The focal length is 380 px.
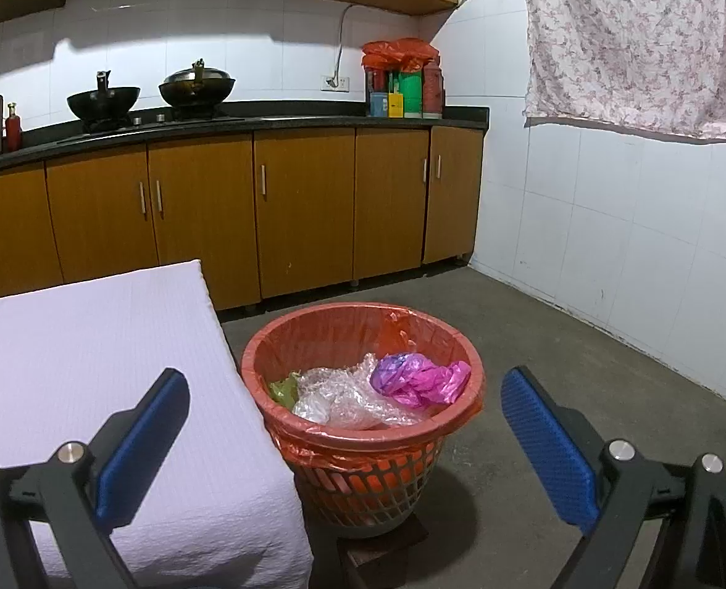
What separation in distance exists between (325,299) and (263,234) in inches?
16.43

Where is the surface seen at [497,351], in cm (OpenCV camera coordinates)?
(49.0, 21.3, 131.0)

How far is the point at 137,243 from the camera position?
1146 millimetres

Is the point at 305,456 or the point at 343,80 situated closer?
the point at 305,456

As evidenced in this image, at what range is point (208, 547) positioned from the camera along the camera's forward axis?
0.225 meters

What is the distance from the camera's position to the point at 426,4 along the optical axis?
5.297 ft

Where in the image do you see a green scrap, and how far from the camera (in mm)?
(281, 391), 427 mm

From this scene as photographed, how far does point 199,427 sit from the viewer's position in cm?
30.8

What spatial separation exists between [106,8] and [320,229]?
1.520 metres

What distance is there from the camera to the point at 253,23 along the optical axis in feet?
4.818

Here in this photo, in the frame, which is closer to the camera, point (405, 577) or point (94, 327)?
point (94, 327)

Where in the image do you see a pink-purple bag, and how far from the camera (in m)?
(420, 374), 0.437 m

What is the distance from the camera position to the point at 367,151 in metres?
1.460

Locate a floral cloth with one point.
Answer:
(664, 1)

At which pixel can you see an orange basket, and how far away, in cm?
(442, 430), 34.2 cm

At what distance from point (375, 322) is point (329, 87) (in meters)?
1.707

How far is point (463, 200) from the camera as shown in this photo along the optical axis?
1825 mm

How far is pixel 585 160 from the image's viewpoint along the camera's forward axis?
4.289 ft

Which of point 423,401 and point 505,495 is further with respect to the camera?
point 505,495

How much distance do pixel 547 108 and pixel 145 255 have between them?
175.1cm

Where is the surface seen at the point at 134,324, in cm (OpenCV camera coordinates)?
(-31.4, 4.7, 45.6)
